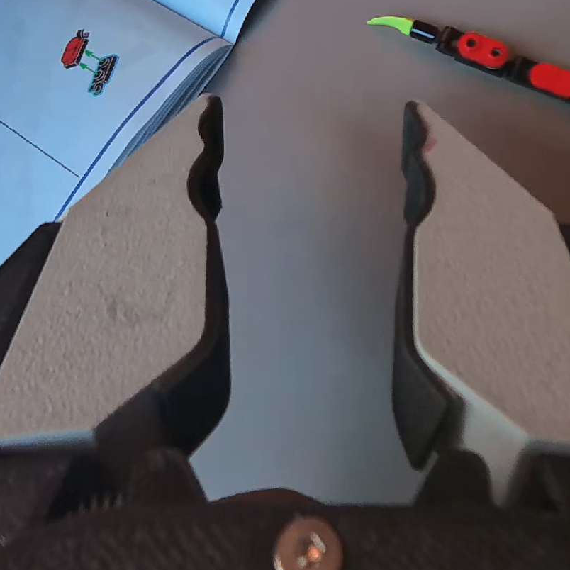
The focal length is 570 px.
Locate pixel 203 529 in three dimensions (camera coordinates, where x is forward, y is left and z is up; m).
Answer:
(0.058, 0.007, -0.020)

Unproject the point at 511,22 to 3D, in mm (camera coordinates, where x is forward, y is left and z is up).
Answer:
(173, -77, 89)

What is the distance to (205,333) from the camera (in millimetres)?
78

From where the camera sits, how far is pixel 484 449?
7.1 cm

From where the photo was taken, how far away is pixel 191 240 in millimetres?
90

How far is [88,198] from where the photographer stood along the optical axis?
9.9 cm

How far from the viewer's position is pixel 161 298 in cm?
8.3

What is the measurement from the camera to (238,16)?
0.607 ft

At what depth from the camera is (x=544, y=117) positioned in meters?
0.17

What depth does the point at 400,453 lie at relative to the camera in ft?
0.57

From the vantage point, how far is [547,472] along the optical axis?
0.213 feet
